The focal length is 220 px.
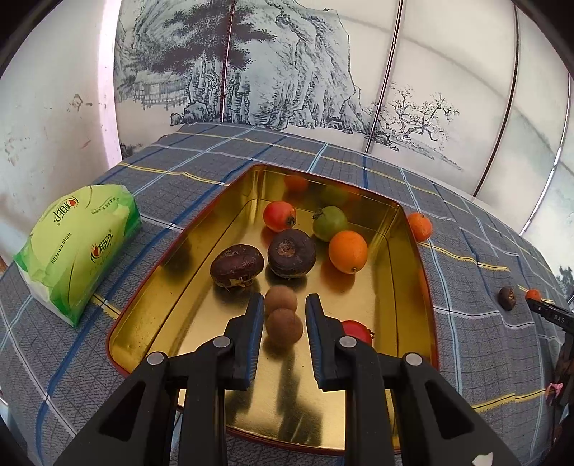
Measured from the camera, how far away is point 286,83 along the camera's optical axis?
534 mm

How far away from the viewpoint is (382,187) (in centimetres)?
37.2

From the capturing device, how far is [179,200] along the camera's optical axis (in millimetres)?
250

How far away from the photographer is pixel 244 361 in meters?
0.070

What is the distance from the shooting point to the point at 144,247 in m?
0.183

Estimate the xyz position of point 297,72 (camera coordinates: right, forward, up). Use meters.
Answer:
(0.036, 0.508, 0.503)

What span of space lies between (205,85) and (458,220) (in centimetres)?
78.1

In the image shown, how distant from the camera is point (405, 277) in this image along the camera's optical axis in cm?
17.2

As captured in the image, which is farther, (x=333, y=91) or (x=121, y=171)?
(x=333, y=91)

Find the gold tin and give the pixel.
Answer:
[406,231]

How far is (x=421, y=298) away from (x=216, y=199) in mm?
177

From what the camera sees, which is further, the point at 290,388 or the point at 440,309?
the point at 440,309

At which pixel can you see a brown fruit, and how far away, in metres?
(284, 327), 0.123 metres

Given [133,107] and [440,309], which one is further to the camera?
[133,107]

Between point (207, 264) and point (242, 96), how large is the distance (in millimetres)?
616

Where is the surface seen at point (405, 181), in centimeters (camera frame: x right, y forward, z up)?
(27.2, 43.3, 14.1)

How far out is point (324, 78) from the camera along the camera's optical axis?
20.22 inches

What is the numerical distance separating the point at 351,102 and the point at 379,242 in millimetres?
540

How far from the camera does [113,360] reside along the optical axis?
0.069 m
